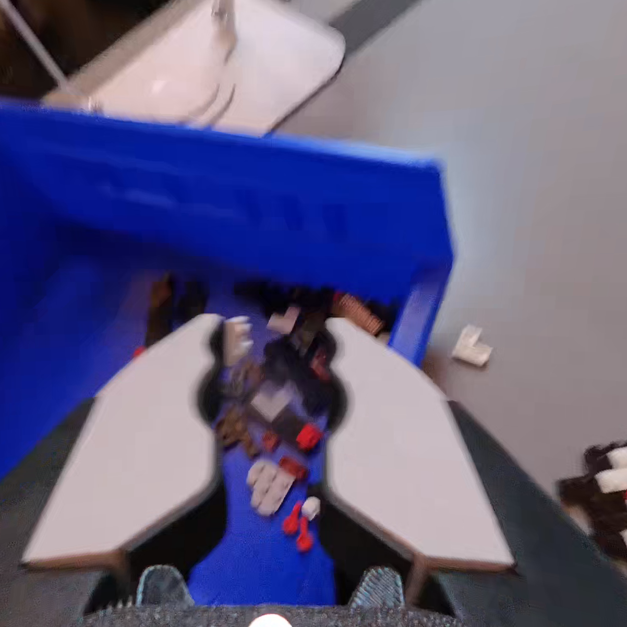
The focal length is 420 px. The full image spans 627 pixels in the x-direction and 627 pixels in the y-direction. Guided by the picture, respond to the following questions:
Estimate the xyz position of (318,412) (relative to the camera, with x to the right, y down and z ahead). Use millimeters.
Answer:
(3, 56, 228)

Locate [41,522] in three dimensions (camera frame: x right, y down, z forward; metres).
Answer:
(-0.042, 0.033, 0.059)

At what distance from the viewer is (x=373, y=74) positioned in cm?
33.3

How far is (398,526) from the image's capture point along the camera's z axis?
6.5cm

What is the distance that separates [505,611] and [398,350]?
0.135 metres

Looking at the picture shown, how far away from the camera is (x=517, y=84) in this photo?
0.305 meters

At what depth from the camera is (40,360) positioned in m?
0.274

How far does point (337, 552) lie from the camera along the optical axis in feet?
0.230

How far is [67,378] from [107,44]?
183.2 cm

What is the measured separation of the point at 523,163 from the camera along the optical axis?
0.278 m

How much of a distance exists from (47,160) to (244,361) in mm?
175

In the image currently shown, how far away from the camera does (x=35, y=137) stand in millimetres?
241

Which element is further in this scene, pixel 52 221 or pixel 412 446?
pixel 52 221

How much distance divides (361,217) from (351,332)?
0.093 metres

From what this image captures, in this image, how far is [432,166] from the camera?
6.42 inches

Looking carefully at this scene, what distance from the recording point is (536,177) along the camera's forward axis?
10.73 inches

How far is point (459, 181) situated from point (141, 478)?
0.877ft

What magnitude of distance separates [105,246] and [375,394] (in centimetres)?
27.9

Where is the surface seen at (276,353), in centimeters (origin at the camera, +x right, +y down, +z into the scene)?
(-2.2, 2.5, 23.9)
